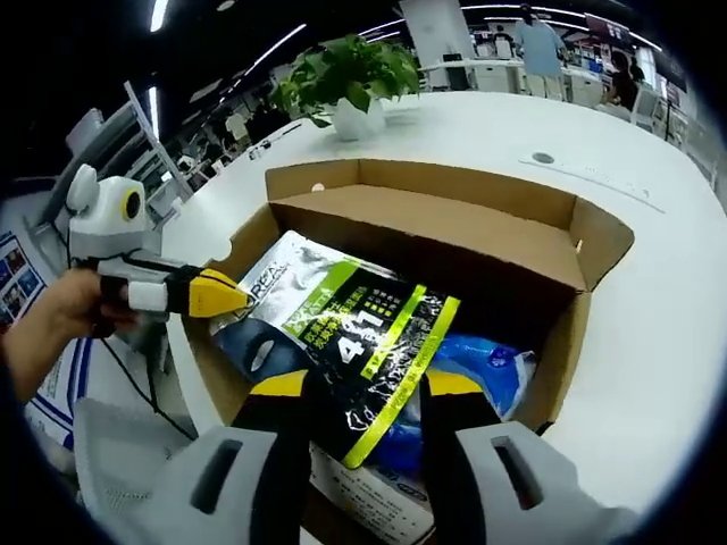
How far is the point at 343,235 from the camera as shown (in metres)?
0.190

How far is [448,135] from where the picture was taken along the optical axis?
1.390ft

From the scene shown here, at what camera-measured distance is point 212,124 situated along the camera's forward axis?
14.469ft

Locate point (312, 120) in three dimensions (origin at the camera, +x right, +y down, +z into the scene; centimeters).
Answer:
(-15.8, -45.2, 62.3)

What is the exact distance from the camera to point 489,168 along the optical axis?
12.03 inches

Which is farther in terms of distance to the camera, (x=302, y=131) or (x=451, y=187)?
(x=302, y=131)

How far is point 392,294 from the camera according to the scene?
0.148 metres

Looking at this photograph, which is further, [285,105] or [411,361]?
[285,105]

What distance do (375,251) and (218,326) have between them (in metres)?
0.136

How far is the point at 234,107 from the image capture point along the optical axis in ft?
14.737

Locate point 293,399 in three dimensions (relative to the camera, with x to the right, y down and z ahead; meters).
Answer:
(-0.027, 0.049, 0.078)

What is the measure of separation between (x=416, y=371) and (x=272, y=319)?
102 mm

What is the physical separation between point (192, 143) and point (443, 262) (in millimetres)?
6903

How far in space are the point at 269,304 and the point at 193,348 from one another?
75 mm

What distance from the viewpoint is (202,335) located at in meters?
0.174

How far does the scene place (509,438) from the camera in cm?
4.6

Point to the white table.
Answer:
[636,284]

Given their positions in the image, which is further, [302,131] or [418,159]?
[302,131]
